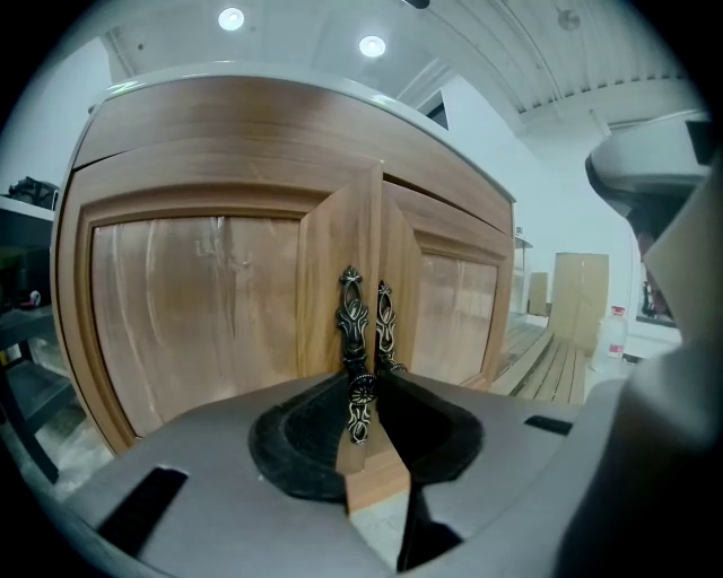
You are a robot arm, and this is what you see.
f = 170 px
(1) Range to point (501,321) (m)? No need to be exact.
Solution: 0.23 meters.
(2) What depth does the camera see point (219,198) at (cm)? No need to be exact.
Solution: 7 centimeters.
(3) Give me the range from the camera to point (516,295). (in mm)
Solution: 1482 millimeters.
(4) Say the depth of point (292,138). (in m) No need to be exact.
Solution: 0.09 meters.
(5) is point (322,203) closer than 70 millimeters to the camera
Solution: No.
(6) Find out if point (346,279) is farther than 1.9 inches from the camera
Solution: Yes.
